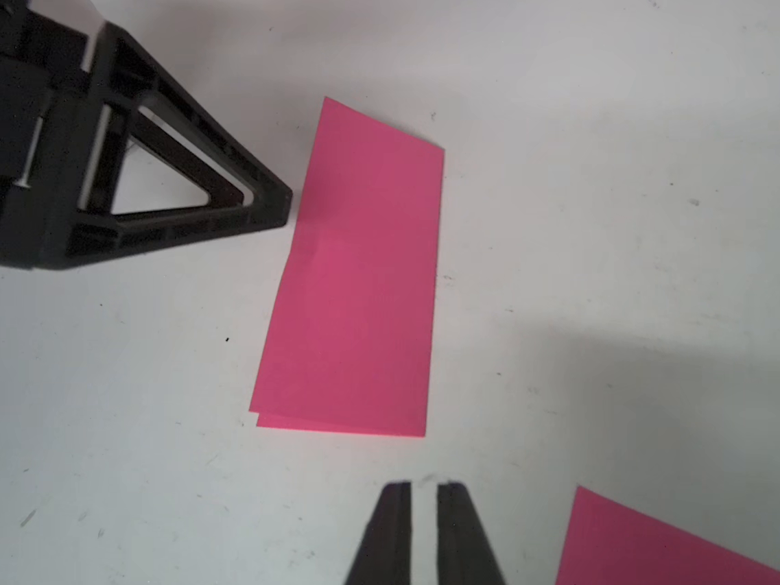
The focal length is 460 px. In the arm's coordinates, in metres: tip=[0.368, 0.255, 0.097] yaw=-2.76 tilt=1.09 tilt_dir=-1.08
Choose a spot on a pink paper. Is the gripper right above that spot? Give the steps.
Pink paper: at (345, 359)
Where the gripper would land: (474, 542)
Gap right in the image ~ -0.050 m
Gap up in the image ~ 0.063 m
Image right, in the arm's axes = (cos(yaw), sin(yaw)) = (cos(-2.76), sin(-2.76)) = (-0.928, -0.372)
Image up, in the arm's axes = (-sin(yaw), cos(yaw)) = (0.372, -0.928)
Move = gap right * image right + gap up * image up = -0.050 * (-0.928, -0.372) + 0.063 * (0.372, -0.928) = (0.070, -0.040) m
New position = tip + move = (0.368, 0.255) + (0.070, -0.040) = (0.438, 0.215) m
Length of the move = sqrt(0.070**2 + (-0.040)**2) = 0.081 m
Lined up (within 0.02 m)? 0.081 >= 0.02, so no
